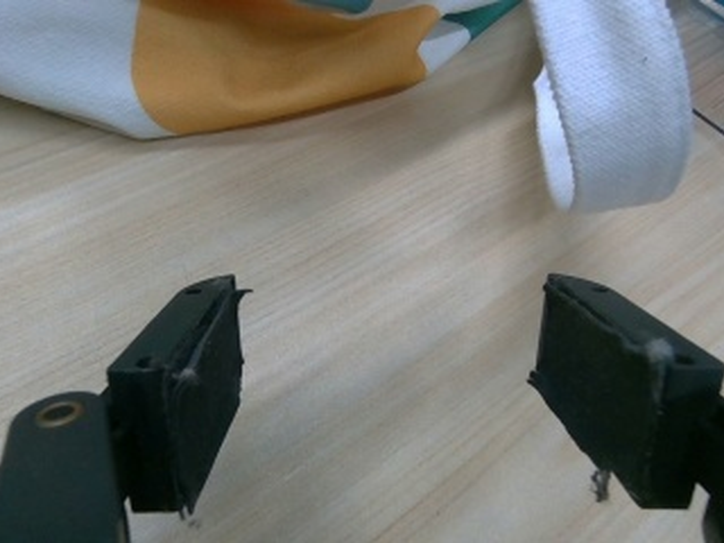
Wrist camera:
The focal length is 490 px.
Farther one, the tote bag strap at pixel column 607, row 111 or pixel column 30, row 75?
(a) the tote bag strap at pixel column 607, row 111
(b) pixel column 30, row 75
b
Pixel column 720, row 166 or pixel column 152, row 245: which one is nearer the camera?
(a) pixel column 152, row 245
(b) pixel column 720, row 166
a
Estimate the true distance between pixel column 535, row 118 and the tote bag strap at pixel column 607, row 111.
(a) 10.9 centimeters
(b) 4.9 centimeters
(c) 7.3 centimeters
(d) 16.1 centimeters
a
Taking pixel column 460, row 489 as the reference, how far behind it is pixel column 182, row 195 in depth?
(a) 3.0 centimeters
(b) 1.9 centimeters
a
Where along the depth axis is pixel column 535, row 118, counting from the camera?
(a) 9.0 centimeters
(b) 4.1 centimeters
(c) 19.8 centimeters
c
